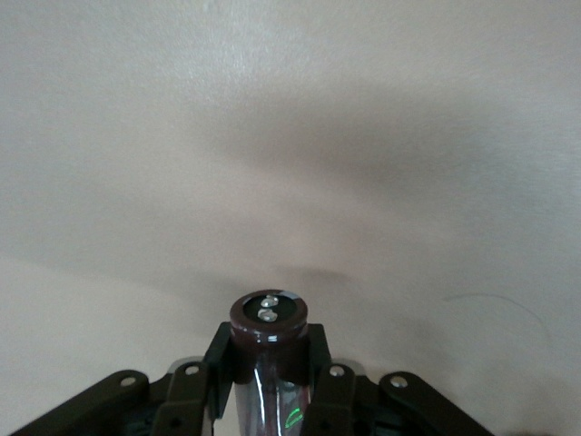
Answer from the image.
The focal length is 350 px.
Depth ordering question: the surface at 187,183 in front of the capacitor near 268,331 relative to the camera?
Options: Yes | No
No
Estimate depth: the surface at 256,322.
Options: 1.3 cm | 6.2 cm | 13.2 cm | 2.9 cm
13.2 cm
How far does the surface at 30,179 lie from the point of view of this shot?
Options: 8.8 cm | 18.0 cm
18.0 cm
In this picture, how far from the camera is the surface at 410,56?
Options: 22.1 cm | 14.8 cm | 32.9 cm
14.8 cm
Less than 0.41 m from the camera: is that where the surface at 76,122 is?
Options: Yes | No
Yes
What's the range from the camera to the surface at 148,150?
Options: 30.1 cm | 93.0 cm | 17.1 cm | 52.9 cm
17.1 cm
